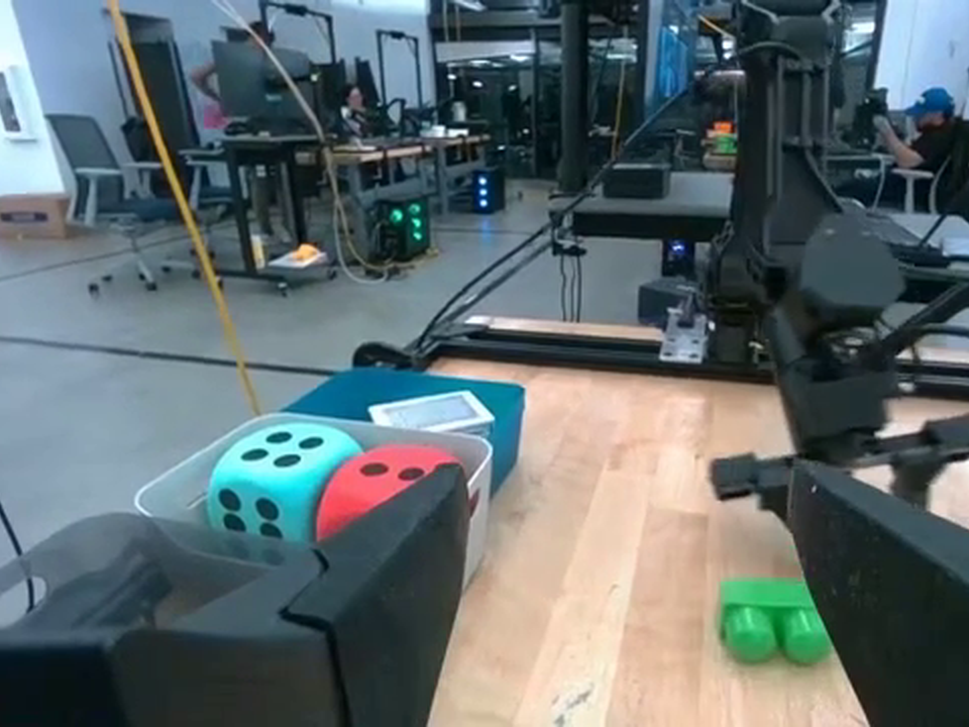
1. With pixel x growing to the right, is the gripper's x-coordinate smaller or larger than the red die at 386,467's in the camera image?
larger
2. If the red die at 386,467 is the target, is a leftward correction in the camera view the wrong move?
no
